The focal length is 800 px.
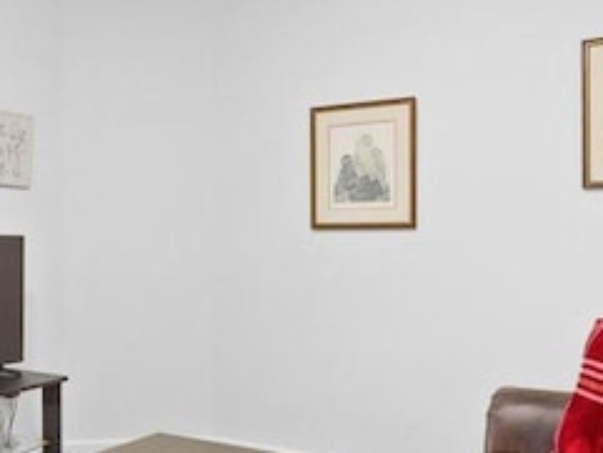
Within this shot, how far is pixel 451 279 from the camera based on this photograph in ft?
12.2

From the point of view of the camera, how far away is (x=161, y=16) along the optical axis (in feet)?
14.1

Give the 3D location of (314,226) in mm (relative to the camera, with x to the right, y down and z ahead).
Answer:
(39, 3, 4044)

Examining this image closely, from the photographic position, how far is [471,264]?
3682 mm

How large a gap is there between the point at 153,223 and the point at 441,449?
72.2 inches

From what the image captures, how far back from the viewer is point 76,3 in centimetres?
417

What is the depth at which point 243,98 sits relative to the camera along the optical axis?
4.26 metres

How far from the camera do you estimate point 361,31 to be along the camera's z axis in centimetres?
396

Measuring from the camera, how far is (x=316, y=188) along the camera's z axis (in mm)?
4034

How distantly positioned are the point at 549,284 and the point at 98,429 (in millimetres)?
2323

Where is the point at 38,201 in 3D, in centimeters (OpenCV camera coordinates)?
(-136, -13, 395)

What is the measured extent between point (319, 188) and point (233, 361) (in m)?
1.04

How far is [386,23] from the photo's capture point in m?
3.90

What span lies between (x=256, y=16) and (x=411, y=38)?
2.85 ft

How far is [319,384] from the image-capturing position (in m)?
4.01

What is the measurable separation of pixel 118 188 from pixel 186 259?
529mm

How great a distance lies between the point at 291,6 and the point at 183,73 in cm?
67

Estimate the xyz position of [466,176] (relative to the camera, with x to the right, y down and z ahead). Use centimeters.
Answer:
(71, -22, 371)
